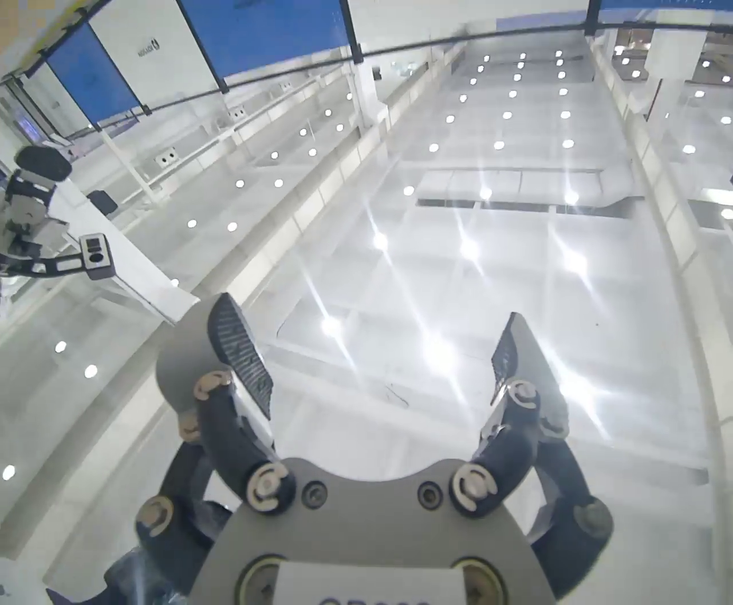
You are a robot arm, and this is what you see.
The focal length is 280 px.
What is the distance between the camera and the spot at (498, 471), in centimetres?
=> approx. 6.4 cm
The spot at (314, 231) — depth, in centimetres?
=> approx. 630.4 cm
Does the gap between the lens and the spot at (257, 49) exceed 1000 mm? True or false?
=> true
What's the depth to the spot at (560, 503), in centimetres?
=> approx. 6.7 cm
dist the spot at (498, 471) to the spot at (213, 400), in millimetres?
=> approx. 77 mm
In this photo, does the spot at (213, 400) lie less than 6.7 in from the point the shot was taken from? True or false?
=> true
